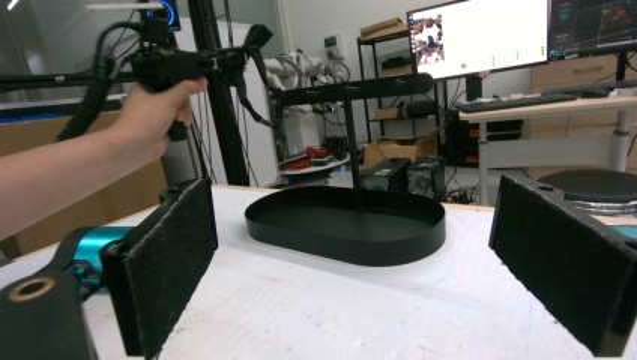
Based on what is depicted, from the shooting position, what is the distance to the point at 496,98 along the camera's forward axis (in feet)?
5.484

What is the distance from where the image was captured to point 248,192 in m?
0.708

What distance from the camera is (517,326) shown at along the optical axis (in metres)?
0.244

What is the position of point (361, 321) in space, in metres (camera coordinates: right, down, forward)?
(0.036, 0.119, 0.273)

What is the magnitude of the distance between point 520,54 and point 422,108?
1.465m

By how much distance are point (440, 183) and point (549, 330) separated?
1.790 meters

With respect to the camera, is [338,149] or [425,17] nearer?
[425,17]

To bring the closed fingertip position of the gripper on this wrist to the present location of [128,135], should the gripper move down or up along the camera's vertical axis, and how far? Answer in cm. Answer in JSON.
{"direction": "up", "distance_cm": 5.4}

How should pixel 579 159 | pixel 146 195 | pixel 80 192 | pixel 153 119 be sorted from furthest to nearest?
1. pixel 146 195
2. pixel 579 159
3. pixel 153 119
4. pixel 80 192

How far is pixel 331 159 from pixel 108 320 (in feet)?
9.408

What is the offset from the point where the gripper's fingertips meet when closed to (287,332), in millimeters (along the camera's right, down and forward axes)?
(-35, 122, 161)

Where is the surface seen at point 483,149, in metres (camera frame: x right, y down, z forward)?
(0.867, -0.159, 1.713)

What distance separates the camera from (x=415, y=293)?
0.298 m

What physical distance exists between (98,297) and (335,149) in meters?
3.088

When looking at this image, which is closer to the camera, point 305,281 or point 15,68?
point 305,281

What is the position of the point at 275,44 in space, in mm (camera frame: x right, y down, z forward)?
(-481, -1527, 3674)

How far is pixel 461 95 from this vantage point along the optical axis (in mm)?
2904

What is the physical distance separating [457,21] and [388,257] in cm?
158.4

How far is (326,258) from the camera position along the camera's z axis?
38.3 cm

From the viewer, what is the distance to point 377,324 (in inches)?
10.52

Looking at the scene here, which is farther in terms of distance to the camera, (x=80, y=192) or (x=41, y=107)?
(x=41, y=107)

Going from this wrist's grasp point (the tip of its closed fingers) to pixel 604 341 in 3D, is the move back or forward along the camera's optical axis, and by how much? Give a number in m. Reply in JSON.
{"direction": "back", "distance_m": 0.047}

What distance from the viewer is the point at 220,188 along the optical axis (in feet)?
2.569

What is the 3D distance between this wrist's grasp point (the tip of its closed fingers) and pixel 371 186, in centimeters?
164.3

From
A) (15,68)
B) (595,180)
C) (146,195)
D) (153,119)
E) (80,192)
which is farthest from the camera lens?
(15,68)

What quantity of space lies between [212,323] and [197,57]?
0.955 ft

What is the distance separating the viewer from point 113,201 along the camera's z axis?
170.3 centimetres
